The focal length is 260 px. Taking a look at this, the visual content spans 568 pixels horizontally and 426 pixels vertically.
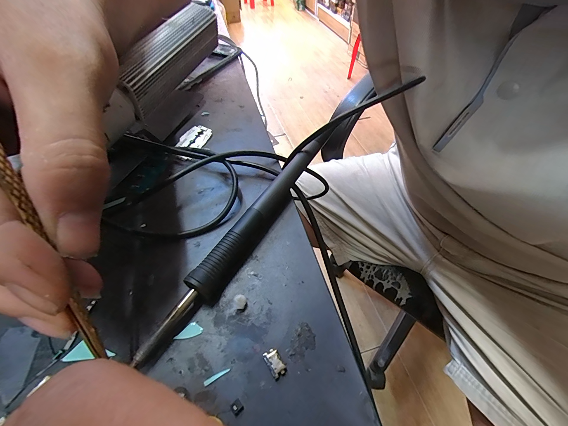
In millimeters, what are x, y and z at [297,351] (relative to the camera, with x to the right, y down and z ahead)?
(6, 64, 122)

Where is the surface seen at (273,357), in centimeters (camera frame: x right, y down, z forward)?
(-0.5, 6.5, 11.8)

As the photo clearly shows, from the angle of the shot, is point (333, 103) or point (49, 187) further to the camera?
point (333, 103)

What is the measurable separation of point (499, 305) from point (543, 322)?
41 millimetres

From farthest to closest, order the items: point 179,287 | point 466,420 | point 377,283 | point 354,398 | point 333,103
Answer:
point 333,103 > point 466,420 > point 377,283 > point 179,287 > point 354,398

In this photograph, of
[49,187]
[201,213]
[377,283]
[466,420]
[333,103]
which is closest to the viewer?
[49,187]

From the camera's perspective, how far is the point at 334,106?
1764 millimetres

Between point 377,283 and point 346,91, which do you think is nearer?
point 377,283

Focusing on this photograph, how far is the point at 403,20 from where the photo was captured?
193 millimetres

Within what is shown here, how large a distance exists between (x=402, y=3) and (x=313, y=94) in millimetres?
1809

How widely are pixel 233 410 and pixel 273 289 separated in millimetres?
55

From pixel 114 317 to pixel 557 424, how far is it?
1.353 ft

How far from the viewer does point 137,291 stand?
139mm

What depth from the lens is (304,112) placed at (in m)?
1.72

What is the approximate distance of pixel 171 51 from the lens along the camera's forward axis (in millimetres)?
208

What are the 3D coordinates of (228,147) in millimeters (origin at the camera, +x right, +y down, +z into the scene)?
(-46, -55, 221)

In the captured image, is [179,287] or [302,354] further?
[179,287]

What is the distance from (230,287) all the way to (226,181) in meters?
0.08

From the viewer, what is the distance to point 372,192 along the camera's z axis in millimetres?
449

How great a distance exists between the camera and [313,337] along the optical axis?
12.6 centimetres

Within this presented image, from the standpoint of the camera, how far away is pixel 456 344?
375mm

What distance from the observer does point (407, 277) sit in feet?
1.60
